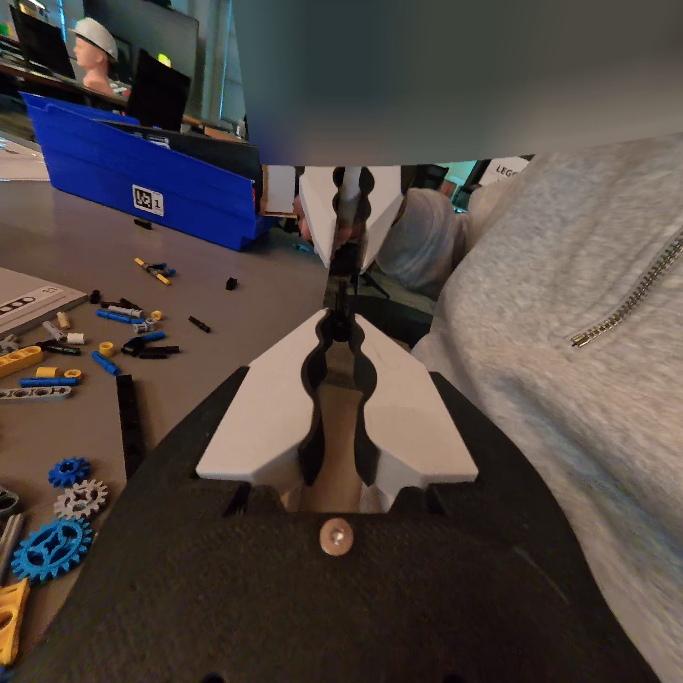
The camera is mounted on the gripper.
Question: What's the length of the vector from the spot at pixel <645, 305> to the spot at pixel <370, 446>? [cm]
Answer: About 14.4 centimeters apart.

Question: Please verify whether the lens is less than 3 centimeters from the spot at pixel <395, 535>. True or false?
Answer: False

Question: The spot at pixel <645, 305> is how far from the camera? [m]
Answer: It's 0.126 meters away.

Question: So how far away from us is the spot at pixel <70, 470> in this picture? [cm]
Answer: The spot at pixel <70, 470> sits about 13.4 centimeters away.

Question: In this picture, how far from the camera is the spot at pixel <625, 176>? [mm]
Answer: 159 millimeters or so.

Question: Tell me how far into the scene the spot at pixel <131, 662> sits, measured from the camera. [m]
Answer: About 0.038 meters from the camera.

